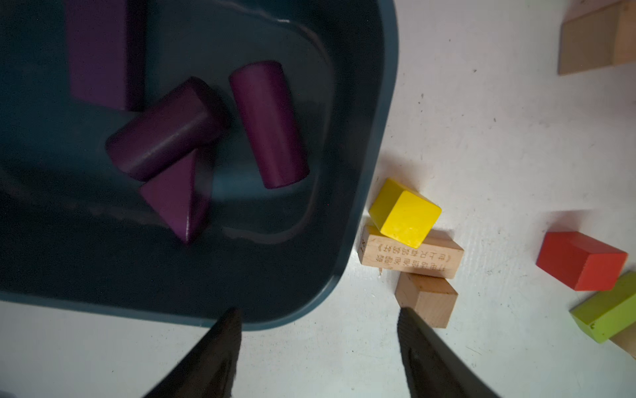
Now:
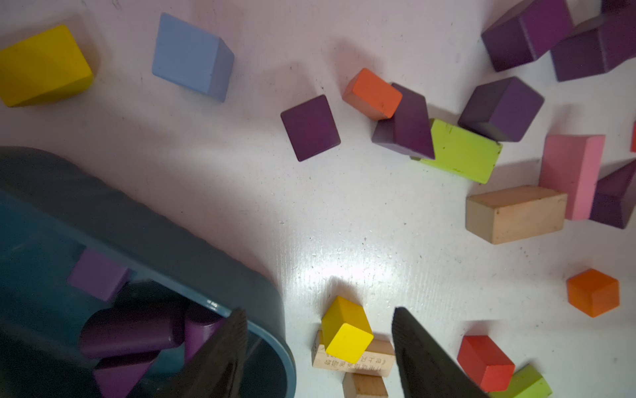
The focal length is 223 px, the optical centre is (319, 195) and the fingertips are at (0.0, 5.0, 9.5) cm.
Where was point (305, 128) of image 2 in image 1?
out of view
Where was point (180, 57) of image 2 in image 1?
out of view
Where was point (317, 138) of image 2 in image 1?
out of view
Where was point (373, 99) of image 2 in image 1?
out of view
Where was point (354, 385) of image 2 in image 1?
[414, 284]
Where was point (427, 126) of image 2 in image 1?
out of view
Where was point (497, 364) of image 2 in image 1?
[604, 253]
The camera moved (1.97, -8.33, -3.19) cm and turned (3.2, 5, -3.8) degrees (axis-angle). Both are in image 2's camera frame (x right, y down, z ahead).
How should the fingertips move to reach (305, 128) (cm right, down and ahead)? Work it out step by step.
In image 1: out of view, so can't triangulate
Depth ≈ 13.4 cm
Right of the camera ≈ -0.8 cm
Down from the camera ≈ -3.8 cm
From the fingertips = (right, down, depth) - fingertips = (-0.8, -3.8, 13.4) - (0.0, 5.0, 9.5) = (-0.8, -8.8, 3.9) cm
Between the fingers? no
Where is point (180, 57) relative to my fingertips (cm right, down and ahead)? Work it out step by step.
In image 1: out of view, so can't triangulate
Depth ≈ 11.8 cm
Right of the camera ≈ -7.4 cm
Down from the camera ≈ -6.8 cm
From the fingertips = (right, down, depth) - fingertips = (-7.4, -6.8, 11.8) - (0.0, 5.0, 9.5) = (-7.4, -11.8, 2.3) cm
Between the fingers? no
